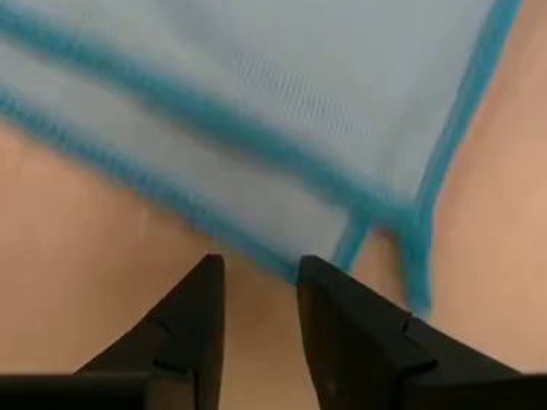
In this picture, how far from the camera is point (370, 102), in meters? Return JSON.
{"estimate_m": 0.117}

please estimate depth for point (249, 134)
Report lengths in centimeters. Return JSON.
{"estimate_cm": 10.9}

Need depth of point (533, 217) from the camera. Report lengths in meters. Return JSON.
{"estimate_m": 0.128}

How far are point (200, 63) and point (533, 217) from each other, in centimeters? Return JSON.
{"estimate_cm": 9.2}

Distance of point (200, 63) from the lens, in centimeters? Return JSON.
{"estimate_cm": 10.5}

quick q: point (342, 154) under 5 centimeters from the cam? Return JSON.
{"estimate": false}

